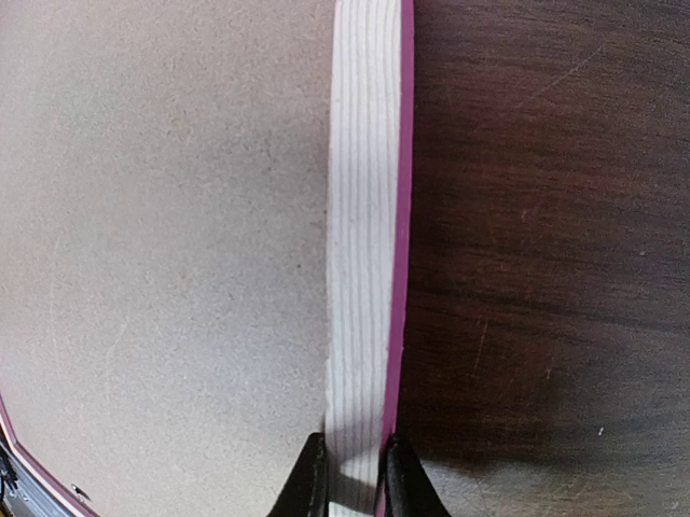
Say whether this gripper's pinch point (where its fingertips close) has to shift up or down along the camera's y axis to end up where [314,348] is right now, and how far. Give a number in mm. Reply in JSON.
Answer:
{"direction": "up", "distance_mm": 29}

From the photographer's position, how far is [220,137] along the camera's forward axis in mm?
99

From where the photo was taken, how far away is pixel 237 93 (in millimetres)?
95

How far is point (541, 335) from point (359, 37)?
0.082 m

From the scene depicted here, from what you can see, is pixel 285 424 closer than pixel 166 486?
Yes

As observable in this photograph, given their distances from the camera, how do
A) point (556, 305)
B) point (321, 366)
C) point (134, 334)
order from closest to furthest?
point (556, 305) → point (321, 366) → point (134, 334)

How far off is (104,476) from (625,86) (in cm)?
29.4

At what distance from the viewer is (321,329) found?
0.097 metres

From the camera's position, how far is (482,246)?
3.26 inches

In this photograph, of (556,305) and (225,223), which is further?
(225,223)

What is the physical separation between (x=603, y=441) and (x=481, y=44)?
0.112 m

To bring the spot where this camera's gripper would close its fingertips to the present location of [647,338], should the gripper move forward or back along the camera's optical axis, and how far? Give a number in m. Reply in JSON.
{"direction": "back", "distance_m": 0.020}

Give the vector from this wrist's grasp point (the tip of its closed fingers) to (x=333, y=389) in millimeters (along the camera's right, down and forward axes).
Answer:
(-5, -24, -13)

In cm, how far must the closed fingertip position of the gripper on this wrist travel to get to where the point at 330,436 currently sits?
1.7

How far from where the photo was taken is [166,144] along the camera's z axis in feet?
0.345

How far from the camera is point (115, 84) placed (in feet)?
0.361

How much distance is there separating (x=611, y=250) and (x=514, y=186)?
3.0 cm

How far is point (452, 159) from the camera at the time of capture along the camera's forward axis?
0.082 m

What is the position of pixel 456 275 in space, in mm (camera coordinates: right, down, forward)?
(26, 5, 86)

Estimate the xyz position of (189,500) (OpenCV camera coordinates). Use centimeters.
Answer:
(-7.5, 11.3, 13.2)

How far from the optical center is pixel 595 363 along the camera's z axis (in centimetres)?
7.7

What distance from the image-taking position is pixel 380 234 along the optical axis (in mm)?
73

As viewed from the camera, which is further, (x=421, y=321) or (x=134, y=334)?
(x=134, y=334)

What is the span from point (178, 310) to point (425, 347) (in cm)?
8.0

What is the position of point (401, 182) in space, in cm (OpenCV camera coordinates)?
(1.0, -1.5, 7.3)

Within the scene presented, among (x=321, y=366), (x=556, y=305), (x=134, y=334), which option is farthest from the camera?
(x=134, y=334)

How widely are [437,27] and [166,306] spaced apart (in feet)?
0.389
